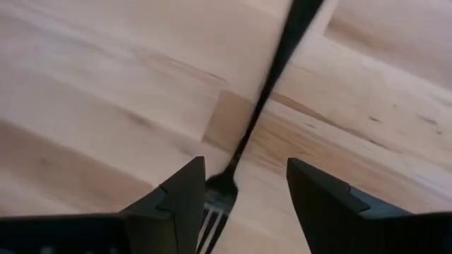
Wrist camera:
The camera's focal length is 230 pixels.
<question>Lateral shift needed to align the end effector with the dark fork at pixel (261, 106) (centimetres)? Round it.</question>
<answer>right 1 cm</answer>
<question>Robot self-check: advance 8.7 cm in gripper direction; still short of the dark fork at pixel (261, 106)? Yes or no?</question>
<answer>no</answer>
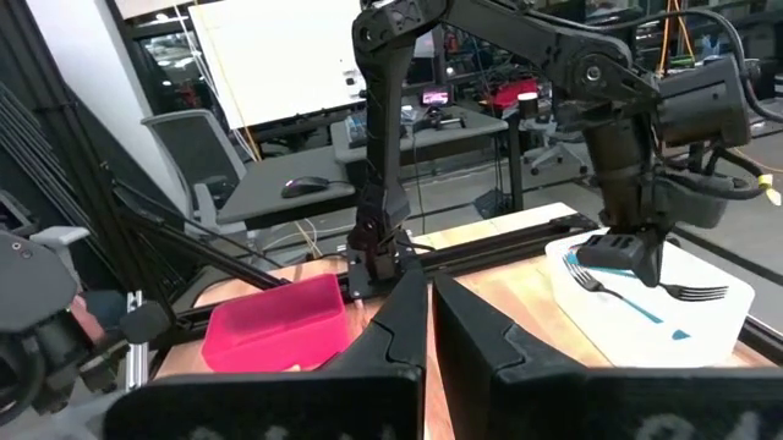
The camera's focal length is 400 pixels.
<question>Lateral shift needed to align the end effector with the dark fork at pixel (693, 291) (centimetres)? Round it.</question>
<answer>right 31 cm</answer>
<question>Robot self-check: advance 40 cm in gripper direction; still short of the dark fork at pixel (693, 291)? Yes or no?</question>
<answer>no</answer>
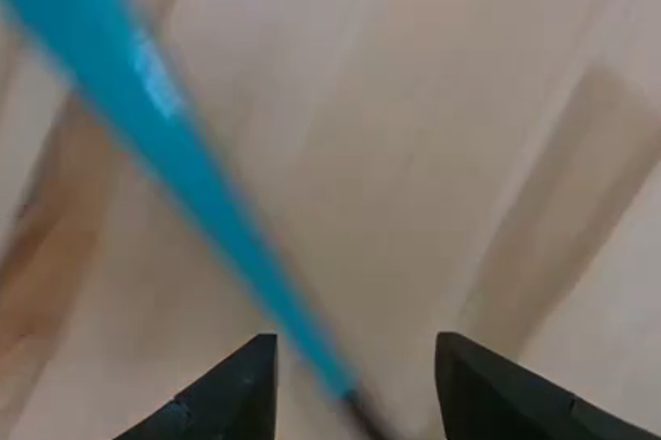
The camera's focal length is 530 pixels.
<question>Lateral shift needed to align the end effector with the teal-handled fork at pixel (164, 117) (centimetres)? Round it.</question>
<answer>left 4 cm</answer>
